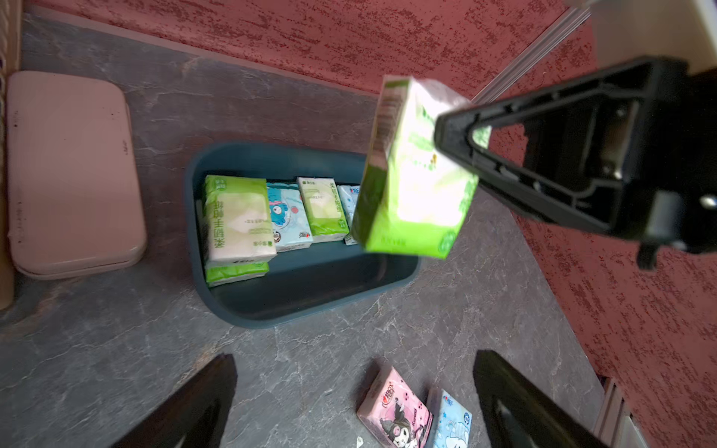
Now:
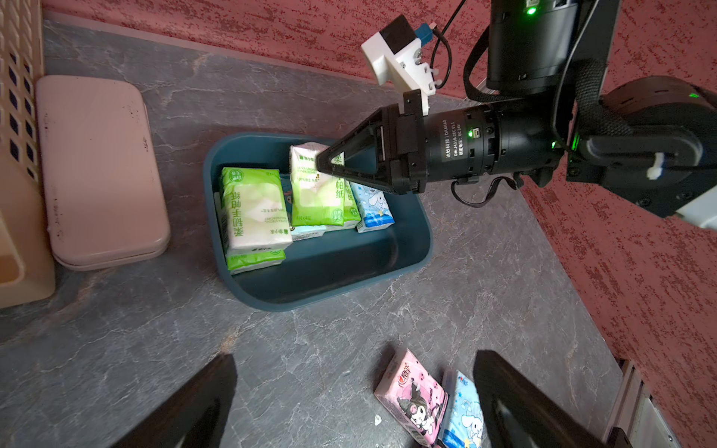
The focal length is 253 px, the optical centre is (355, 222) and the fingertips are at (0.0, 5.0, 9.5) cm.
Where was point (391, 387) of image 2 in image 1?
[374, 407]
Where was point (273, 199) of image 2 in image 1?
[258, 210]
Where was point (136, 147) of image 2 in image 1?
[115, 150]
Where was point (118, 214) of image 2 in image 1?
[90, 220]
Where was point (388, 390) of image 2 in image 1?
[371, 411]
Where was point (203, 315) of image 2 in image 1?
[178, 329]
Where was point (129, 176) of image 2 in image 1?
[105, 179]
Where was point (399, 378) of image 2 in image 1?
[383, 398]
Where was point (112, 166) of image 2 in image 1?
[86, 169]
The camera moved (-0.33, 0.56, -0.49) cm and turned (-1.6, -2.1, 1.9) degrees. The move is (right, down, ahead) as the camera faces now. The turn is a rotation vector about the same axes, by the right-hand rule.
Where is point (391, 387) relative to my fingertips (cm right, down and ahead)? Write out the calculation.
Match in image 1: (374, 407)
Lens distortion: small
Corrected for the turn = (374, 407) rotated by (1.6, 2.1, -1.9) degrees = (389, 396)
Parallax in y = 396 − 387 = 9 px, too small to triangulate
Depth by eye ≈ 25.6 cm
Right of the camera ≈ 3.6 cm
Down from the camera ≈ 15.7 cm
From the fingertips = (right, down, depth) − fingertips = (3.6, 15.7, 25.6) − (0.0, 5.0, 9.5) = (3.6, 10.7, 16.1) cm
Between the fingers? no
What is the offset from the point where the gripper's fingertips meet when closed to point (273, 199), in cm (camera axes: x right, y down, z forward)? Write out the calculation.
Match in image 1: (258, 210)
Lens distortion: small
Corrected for the turn = (258, 210) rotated by (1.6, 2.1, -1.9) degrees = (268, 206)
Parallax in y = 206 − 199 = 7 px, too small to triangulate
Depth by eye ≈ 23.5 cm
Right of the camera ≈ -7.7 cm
Down from the camera ≈ -2.0 cm
From the fingertips = (right, down, depth) − fingertips = (-7.7, -2.0, 23.5) − (0.0, 5.0, 9.5) = (-7.7, -7.0, 14.0) cm
Between the fingers? no
